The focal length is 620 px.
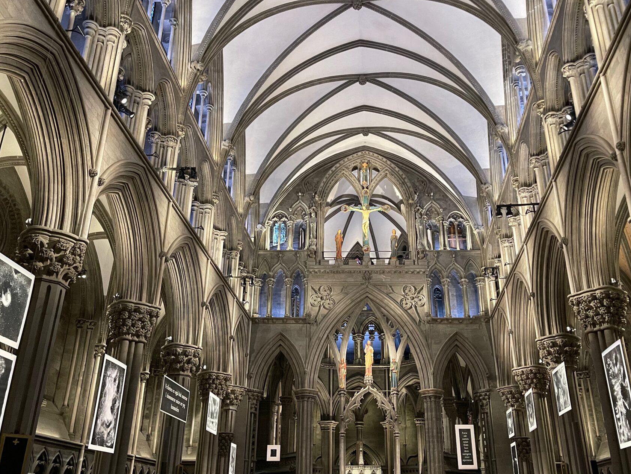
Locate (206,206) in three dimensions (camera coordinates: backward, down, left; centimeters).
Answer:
(-1850, -91, 323)

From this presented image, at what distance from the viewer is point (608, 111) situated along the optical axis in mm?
9964

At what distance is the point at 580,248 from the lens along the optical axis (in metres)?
12.2

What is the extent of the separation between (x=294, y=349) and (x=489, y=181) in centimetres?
948

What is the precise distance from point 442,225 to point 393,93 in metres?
5.81

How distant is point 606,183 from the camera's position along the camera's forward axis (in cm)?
1170

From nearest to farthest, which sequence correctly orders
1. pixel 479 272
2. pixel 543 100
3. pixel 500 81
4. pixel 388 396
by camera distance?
pixel 543 100 < pixel 500 81 < pixel 479 272 < pixel 388 396

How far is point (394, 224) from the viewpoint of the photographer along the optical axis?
2931 centimetres

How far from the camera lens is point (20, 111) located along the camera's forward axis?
10406 mm

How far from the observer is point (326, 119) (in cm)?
2481

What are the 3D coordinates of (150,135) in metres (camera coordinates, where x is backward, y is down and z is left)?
(-15.10, -2.44, 3.96)

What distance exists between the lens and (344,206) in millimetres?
25476

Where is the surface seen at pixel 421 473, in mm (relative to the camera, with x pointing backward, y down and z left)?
(-25476, 9870, -4444)

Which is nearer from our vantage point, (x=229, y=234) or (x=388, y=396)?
(x=229, y=234)

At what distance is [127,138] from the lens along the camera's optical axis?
40.1 feet

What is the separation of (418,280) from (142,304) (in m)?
13.1

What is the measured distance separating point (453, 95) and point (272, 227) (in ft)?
30.2

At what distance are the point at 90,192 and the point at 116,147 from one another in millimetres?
1640

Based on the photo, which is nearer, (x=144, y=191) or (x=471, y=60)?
(x=144, y=191)

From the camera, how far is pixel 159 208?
14003 millimetres

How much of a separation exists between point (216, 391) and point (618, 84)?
1446 cm

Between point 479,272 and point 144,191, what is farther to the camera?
point 479,272

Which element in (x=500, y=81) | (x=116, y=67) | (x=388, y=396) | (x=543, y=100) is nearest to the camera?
(x=116, y=67)
